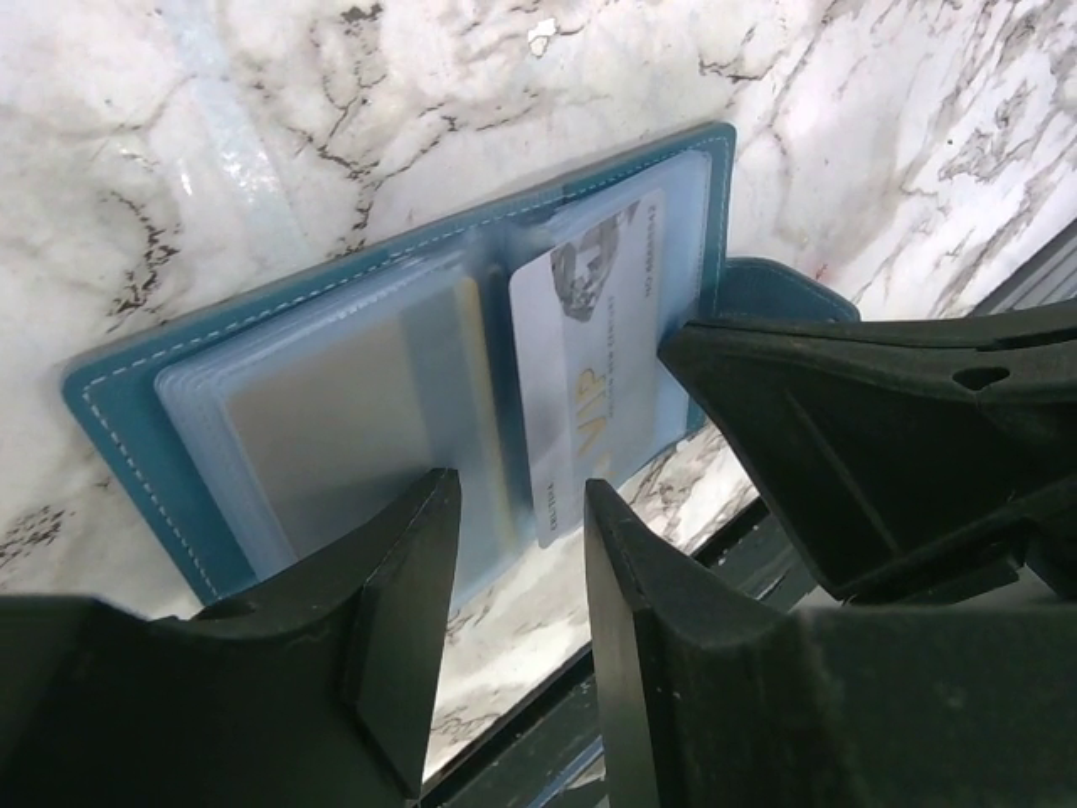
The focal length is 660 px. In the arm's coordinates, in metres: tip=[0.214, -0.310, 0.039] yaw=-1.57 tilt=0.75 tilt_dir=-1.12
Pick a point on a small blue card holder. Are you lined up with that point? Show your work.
Small blue card holder: at (110, 396)
Where the gripper would land if it went straight down: (480, 466)
Gap right in the image: about -0.065 m
Gap up in the image: about 0.043 m
Image right, in the arm's axes = (cos(yaw), sin(yaw)) = (cos(-1.57), sin(-1.57)) = (0.001, -1.000)
Image up, in the arm's axes = (-sin(yaw), cos(yaw)) = (1.000, 0.001)
Move = gap right * image right + gap up * image up = -0.065 * (0.001, -1.000) + 0.043 * (1.000, 0.001) = (0.043, 0.065) m
New position = tip + move = (0.214, -0.310) + (0.043, 0.065) = (0.257, -0.245) m
Length of the move = sqrt(0.043^2 + 0.065^2) = 0.078 m
Lined up (within 0.02 m)? 0.078 >= 0.02, so no
